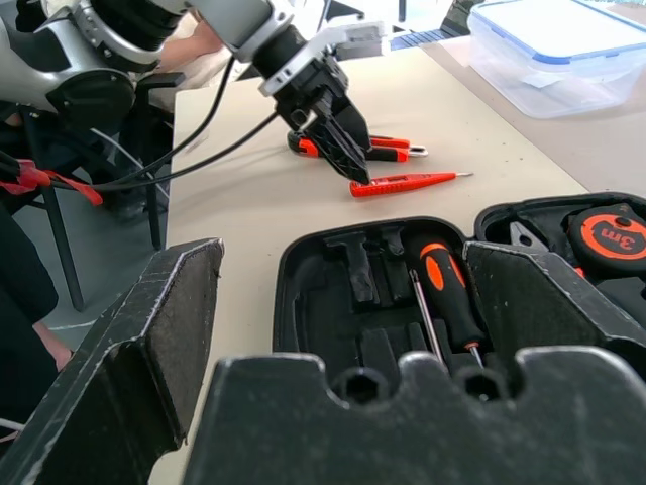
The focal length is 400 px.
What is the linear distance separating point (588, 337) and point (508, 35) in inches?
20.56

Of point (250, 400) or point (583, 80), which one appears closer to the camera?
point (250, 400)

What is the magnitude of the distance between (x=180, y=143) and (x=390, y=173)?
0.861 ft

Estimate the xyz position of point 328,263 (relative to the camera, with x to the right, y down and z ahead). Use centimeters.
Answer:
(0.7, 1.8, 31.3)

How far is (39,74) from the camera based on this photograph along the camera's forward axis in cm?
29.7

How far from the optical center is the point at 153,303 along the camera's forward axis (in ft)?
0.205

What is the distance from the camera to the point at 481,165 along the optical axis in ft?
1.336

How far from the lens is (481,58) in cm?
55.1

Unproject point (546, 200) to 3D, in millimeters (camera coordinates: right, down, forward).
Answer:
(176, -30, 310)

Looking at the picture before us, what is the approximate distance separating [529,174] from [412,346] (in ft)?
0.793

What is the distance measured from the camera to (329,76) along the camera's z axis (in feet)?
1.016

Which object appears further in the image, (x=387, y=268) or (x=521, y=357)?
(x=387, y=268)

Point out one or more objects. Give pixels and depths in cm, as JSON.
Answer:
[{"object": "screwdriver", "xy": [452, 302], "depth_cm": 26.0}]

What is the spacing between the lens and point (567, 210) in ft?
1.017

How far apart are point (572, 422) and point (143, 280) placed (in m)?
0.064

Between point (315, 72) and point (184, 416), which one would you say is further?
point (315, 72)

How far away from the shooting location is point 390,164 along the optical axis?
0.422 meters

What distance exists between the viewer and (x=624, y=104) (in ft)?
1.520
